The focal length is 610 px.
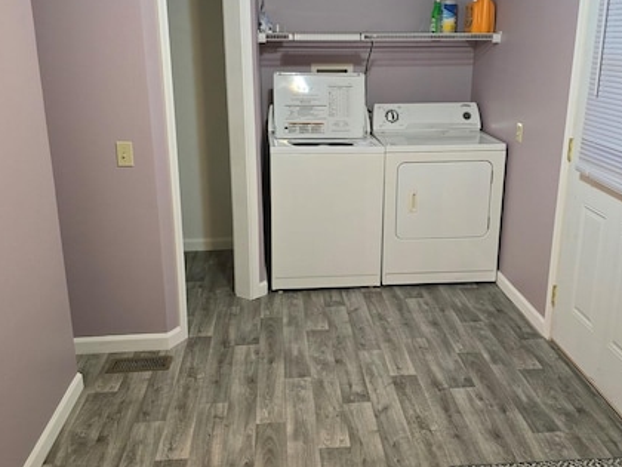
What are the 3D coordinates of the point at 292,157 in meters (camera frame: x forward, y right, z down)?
(3.53, -0.11, -0.44)

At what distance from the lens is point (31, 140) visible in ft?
7.45

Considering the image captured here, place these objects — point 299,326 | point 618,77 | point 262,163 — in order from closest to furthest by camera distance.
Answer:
1. point 618,77
2. point 299,326
3. point 262,163

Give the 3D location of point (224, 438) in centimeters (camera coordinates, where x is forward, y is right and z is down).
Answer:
(247, -35, 82)

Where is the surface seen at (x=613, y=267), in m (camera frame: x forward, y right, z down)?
(2.52, 1.28, 0.14)

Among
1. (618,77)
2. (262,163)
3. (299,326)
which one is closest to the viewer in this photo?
(618,77)

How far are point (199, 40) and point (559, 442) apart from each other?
129 inches

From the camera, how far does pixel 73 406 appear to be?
8.82ft

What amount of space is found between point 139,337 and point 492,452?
5.86 feet

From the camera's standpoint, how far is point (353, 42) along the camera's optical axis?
414 centimetres

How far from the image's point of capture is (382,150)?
11.7 ft

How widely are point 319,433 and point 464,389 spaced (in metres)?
0.73

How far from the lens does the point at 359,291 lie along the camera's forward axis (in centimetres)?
381

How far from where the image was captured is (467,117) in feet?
13.3

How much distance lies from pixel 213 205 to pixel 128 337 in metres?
1.58

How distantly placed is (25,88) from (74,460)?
1400 millimetres

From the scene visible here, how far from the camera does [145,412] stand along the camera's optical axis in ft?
8.69

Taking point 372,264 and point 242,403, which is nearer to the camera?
point 242,403

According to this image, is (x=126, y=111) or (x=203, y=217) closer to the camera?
(x=126, y=111)

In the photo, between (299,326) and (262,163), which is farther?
(262,163)

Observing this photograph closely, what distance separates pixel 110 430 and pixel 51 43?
1668mm

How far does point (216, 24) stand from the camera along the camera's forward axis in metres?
4.10

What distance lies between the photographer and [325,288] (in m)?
3.83
